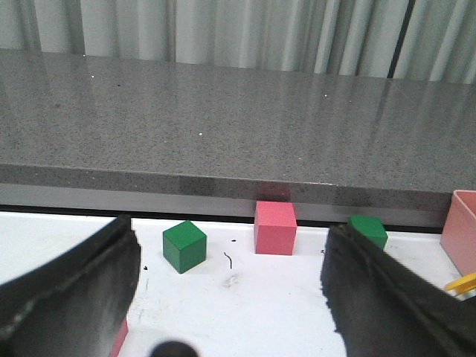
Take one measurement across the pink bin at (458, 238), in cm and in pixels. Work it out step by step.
Actual span ≈ 12.1 cm
Edges: (458, 190), (458, 268)
Span in pixels = 268 − 190 = 78 px
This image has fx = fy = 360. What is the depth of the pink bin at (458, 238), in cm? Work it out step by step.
Distance = focal length × actual span / span in pixels = 360 × 12.1 / 78 = 55.8 cm
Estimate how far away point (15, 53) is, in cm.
109.9
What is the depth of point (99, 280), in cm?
8.6
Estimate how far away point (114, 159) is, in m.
0.62
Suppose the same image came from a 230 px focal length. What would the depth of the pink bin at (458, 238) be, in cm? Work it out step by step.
Distance = focal length × actual span / span in pixels = 230 × 12.1 / 78 = 35.7 cm
